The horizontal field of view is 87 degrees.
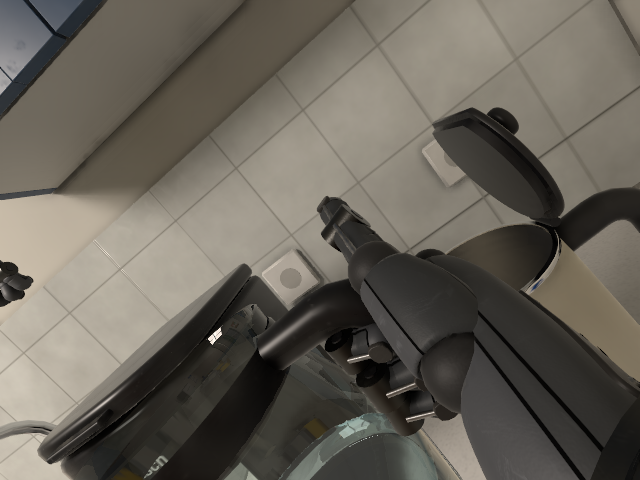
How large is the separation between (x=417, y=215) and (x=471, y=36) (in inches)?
11.11

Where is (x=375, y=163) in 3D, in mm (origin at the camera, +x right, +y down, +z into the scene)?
(93, -128, 568)

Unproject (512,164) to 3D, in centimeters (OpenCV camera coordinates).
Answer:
(11.0, -4.3, 19.4)

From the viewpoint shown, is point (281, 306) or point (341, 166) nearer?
point (281, 306)

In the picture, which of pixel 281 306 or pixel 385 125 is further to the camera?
pixel 385 125

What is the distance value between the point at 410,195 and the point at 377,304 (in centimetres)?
51.3

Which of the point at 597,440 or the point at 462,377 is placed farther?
the point at 462,377

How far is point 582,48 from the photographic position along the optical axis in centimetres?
50.9

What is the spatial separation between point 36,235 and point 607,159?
101.0 centimetres

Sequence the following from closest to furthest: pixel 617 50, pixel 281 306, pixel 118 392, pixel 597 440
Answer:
pixel 597 440
pixel 118 392
pixel 281 306
pixel 617 50

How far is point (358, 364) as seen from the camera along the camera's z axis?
4.44 inches

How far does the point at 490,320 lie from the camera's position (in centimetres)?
7.4

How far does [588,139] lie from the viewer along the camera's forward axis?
1.769 ft

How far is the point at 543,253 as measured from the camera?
0.931ft

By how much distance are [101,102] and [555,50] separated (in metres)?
0.68

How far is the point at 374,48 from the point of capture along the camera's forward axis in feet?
1.73

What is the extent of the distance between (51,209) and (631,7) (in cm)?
98.9

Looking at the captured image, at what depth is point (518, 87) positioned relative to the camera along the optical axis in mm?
527

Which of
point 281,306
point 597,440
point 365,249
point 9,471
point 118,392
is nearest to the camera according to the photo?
point 597,440

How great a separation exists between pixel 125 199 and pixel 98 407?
45.5 centimetres

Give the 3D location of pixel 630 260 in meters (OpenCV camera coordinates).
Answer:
(0.410, 0.027, 0.448)

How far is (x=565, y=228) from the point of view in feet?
0.80

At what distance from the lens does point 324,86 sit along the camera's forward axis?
544mm
